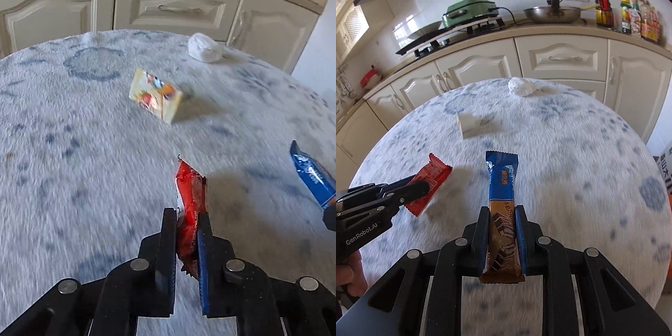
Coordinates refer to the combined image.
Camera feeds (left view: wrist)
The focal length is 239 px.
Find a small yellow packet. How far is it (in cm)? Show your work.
Pixel: (156, 94)
Endpoints: (145, 108), (164, 81)
Size in the image = √((164 − 145)² + (108 − 81)²) = 33 px
True size ≈ 2.2 cm
Depth = focal length × true size / size in the image = 239 × 2.2 / 33 = 15.9 cm
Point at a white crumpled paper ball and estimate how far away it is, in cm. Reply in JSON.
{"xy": [204, 48], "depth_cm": 21.4}
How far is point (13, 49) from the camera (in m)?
0.467
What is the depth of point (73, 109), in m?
0.147
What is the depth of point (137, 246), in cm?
9.9
